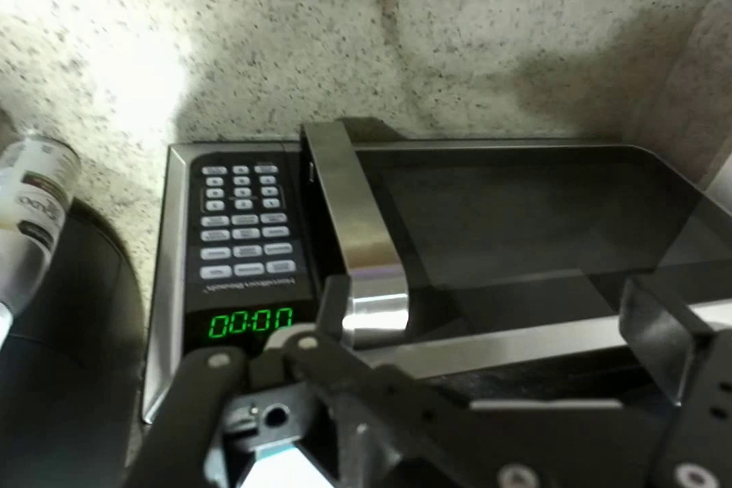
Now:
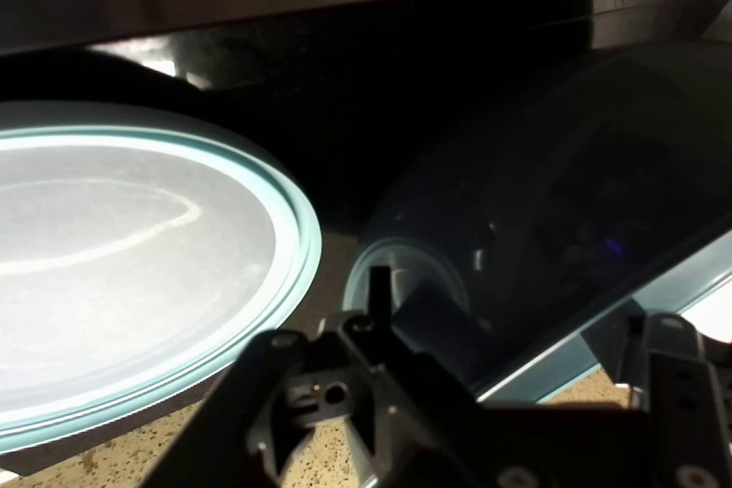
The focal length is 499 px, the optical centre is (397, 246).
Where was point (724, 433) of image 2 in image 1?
on the gripper
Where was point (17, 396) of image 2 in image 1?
out of view
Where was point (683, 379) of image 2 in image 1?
on the gripper
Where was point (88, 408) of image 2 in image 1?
out of view
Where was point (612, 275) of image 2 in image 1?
moved
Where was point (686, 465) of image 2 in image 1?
on the gripper
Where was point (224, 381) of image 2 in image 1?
on the gripper
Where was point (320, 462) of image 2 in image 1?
out of view
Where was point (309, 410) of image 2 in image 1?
on the gripper
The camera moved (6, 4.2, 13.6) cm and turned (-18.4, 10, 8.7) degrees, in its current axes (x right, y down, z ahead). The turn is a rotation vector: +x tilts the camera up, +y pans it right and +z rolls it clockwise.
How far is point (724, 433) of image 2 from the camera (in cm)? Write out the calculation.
Match in image 1: it moves with the camera, so can't triangulate
Estimated depth ~ 8.0 cm
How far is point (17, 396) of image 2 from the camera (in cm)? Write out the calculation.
Match in image 1: out of view, so can't triangulate
Estimated depth ~ 23.9 cm
